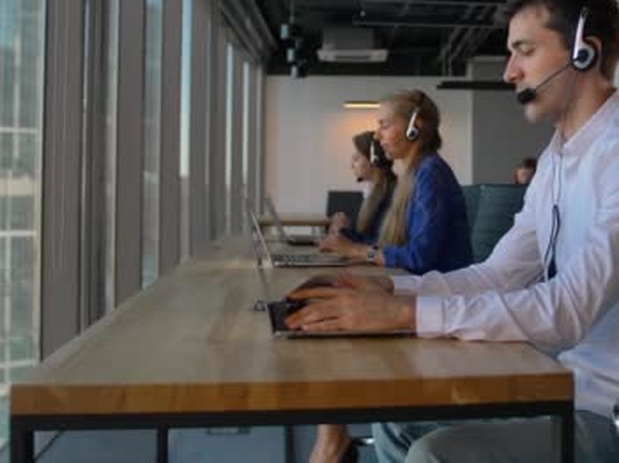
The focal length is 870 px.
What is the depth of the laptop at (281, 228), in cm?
350.0
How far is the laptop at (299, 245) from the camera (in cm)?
254.3
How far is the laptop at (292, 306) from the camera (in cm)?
126.6
